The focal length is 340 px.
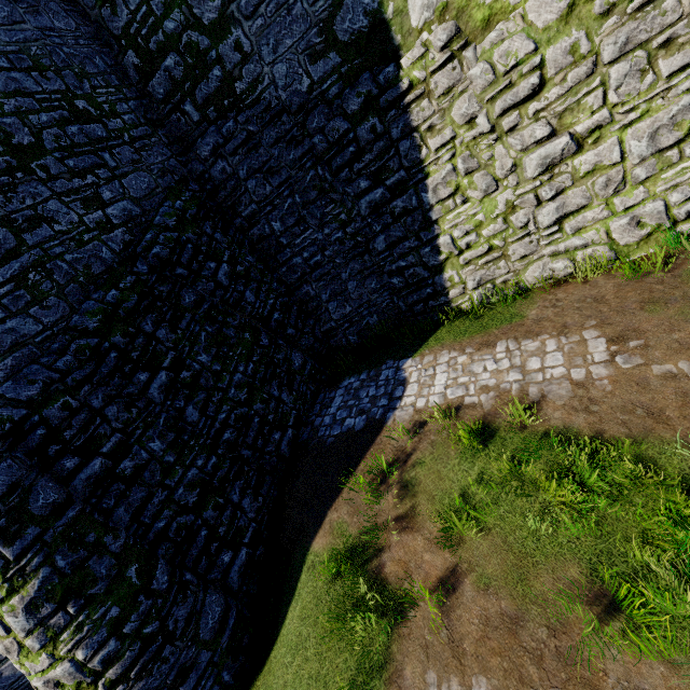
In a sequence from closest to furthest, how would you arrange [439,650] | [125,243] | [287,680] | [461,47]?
[439,650]
[287,680]
[461,47]
[125,243]

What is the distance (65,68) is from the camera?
7.41 metres

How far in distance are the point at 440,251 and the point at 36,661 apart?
972 cm

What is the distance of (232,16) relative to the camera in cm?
738

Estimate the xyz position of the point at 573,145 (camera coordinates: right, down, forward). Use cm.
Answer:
(438, -384, 662)

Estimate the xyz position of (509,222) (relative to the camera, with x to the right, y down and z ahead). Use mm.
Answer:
(3677, -2736, 7715)

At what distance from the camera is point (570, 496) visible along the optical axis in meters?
4.60

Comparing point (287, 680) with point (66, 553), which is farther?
point (287, 680)

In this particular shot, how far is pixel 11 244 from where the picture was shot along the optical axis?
5852mm

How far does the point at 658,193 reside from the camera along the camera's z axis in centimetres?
655

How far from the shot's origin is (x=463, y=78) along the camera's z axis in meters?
6.80

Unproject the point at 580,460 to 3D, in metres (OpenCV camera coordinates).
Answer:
(3.06, 1.51, 4.48)

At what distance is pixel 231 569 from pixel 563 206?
9.60 m

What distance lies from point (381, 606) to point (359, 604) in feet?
1.17

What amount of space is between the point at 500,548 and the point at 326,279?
288 inches

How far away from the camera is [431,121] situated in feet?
23.9

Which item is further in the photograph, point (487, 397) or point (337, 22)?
point (337, 22)

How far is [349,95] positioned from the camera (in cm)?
756

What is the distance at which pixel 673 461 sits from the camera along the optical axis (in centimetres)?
417

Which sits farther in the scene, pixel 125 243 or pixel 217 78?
pixel 217 78

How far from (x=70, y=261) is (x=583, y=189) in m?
10.1

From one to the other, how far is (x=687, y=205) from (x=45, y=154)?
1221 centimetres

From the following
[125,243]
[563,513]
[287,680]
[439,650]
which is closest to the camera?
[439,650]
